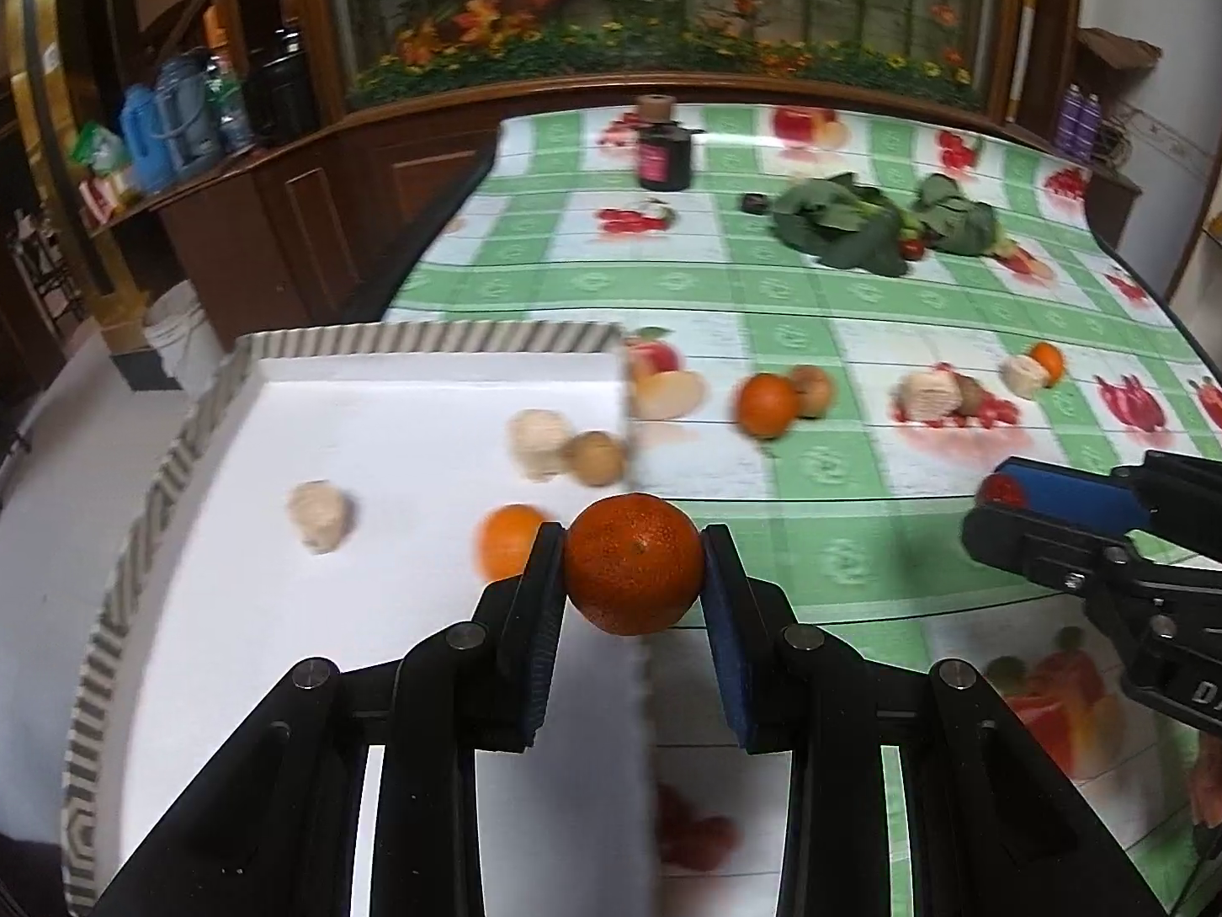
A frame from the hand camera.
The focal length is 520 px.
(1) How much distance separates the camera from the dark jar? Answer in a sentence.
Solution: That's 43.5 centimeters.
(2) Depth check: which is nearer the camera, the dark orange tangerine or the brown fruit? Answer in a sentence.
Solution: It looks like the dark orange tangerine is nearer.
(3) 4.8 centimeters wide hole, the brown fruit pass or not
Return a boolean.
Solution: true
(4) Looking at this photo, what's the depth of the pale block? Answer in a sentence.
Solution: That's 24.3 centimeters.
